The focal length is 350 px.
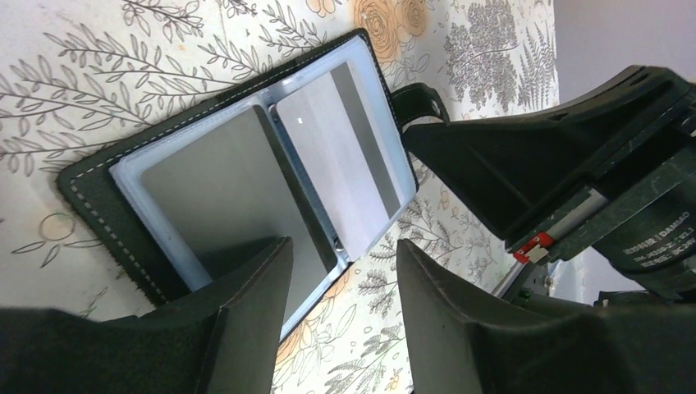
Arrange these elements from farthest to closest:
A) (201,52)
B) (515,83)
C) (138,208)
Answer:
(515,83) > (201,52) > (138,208)

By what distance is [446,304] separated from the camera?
8.0 centimetres

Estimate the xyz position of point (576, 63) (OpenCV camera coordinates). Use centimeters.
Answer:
(31.5, -19.0, 48.5)

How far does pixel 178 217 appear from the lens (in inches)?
4.70

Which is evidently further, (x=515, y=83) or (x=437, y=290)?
(x=515, y=83)

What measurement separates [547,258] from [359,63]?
0.133 meters

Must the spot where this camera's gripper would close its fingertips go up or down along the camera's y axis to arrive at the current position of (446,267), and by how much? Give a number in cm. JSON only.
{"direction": "down", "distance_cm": 3.2}

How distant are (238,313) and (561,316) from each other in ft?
1.057

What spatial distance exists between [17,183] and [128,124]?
0.110 feet

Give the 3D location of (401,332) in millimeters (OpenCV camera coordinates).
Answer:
(34, 86, 229)

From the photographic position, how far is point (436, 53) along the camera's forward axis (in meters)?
0.249

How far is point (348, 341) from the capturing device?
193 mm

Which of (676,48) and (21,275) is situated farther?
(676,48)

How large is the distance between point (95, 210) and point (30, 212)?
16 millimetres

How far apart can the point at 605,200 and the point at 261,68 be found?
0.161 meters

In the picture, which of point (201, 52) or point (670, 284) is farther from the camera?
point (670, 284)

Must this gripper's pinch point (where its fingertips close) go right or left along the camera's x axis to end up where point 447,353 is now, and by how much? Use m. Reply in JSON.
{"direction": "right", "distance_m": 0.023}

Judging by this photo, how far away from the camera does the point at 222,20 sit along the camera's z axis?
0.451ft

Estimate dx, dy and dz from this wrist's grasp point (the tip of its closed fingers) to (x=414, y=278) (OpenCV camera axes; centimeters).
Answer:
(2.2, 0.6, -3.9)

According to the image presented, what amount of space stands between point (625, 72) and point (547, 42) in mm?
310

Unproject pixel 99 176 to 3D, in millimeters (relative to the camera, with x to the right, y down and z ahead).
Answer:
(-74, -7, 104)

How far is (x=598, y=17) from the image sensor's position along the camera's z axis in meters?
0.452

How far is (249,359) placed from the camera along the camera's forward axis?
0.087 metres

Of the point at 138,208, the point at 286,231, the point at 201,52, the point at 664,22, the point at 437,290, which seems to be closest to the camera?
the point at 437,290

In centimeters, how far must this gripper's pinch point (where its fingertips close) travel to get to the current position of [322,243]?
2.2

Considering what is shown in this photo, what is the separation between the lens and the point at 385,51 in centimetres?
20.9

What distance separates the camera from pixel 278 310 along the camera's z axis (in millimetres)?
121
